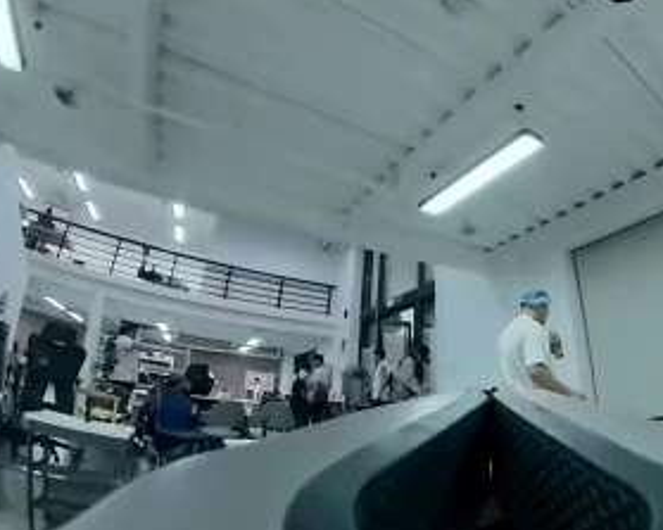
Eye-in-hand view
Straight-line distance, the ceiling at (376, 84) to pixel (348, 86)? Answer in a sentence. My estimate is 0.6 ft.
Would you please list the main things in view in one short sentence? In view are several people, chairs, tables, a balcony with a railing, ceiling lights and a dark mesh-textured part in the foreground.
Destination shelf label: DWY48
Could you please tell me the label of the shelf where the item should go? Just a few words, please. DWY48
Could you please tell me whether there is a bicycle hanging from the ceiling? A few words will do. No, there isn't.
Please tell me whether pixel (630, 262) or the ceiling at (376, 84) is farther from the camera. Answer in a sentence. Pixel (630, 262) is deeper.
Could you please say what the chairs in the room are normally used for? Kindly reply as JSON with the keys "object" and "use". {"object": "chair", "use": "sitting on"}
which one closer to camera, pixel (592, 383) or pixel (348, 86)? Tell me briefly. Pixel (348, 86).
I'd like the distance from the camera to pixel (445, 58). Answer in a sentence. The camera is 5.6 ft from pixel (445, 58).
